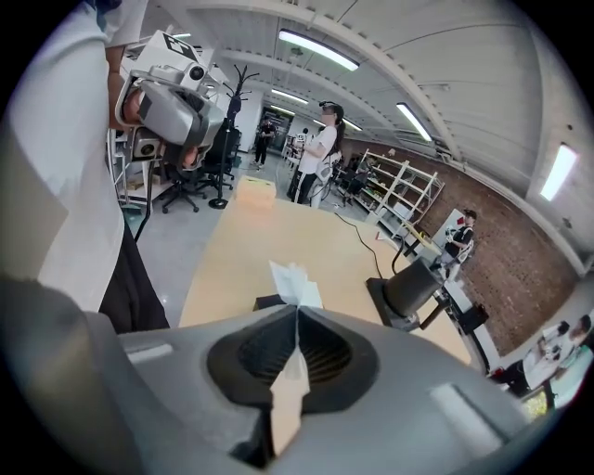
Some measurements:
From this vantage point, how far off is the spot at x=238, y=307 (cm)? approximately 24.8 cm
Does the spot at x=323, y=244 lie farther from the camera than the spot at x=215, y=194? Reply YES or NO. NO
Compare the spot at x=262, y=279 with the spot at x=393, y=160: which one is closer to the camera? the spot at x=262, y=279
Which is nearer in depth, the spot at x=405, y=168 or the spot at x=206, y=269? the spot at x=206, y=269
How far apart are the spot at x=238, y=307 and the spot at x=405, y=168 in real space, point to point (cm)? approximately 483.8 cm
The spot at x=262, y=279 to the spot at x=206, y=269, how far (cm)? approximately 13.2 cm
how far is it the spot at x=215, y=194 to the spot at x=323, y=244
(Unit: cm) approximately 208.9 cm
